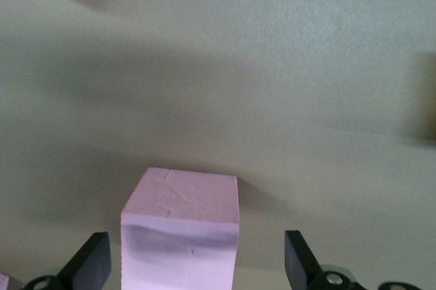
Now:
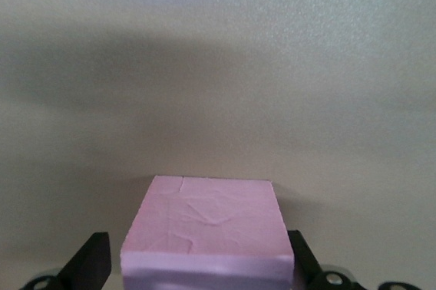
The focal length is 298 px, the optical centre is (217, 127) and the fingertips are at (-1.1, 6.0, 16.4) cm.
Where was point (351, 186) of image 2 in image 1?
[299, 184]
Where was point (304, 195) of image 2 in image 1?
[263, 189]
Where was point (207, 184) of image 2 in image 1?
[187, 175]
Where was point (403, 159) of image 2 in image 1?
[339, 167]
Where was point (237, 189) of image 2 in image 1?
[210, 181]
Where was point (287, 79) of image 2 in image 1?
[254, 99]
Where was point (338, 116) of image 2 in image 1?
[290, 131]
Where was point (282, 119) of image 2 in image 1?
[249, 130]
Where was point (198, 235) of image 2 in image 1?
[175, 207]
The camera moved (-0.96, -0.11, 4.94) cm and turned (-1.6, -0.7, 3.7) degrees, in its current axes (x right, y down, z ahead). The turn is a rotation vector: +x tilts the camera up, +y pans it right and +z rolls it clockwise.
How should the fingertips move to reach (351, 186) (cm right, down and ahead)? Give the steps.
Same point in image 1: (299, 184)
Lens distortion: small
Corrected for the turn = (299, 184) rotated by (1.6, 0.7, -3.7) degrees = (306, 170)
Shift in x = 306 - 351 = -45 px
Pixels from centre = 306 - 217 = 89 px
Depth = (focal length * move right - pixels from centre * move ahead) / shift = (298 * (-0.96) - 89 * 4.94) / (-45) = (-286.08 - 439.66) / (-45) = -725.74 / (-45) = 16.1 cm
Right of the camera = (x - centre x) * depth / focal length = (351 - 217) * 16.1 / 298 = 7.2 cm
Down from the camera = (y - centre y) * depth / focal length = (186 - 127) * 16.1 / 298 = 3.2 cm
From the fingertips = (right, down, depth) - fingertips = (7.2, 3.2, 16.1) - (-1.1, 6.0, 16.4) = (8.3, -2.8, -0.3) cm
If I closed now, would that point be between the fingertips? no
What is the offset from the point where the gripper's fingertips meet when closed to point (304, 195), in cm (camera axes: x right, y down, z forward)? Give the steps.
Same point in image 1: (263, 189)
Lens distortion: small
Corrected for the turn = (263, 189) rotated by (1.6, 0.7, -3.7) degrees = (270, 177)
Shift in x = 270 - 304 = -34 px
Pixels from centre = 270 - 217 = 53 px
Depth = (focal length * move right - pixels from centre * move ahead) / shift = (298 * (-0.96) - 53 * 4.94) / (-34) = (-286.08 - 261.82) / (-34) = -547.9 / (-34) = 16.1 cm
Right of the camera = (x - centre x) * depth / focal length = (304 - 217) * 16.1 / 298 = 4.7 cm
Down from the camera = (y - centre y) * depth / focal length = (195 - 127) * 16.1 / 298 = 3.7 cm
From the fingertips = (right, down, depth) - fingertips = (4.7, 3.7, 16.1) - (-1.1, 6.0, 16.4) = (5.8, -2.3, -0.3) cm
If I closed now, would that point be between the fingertips? no
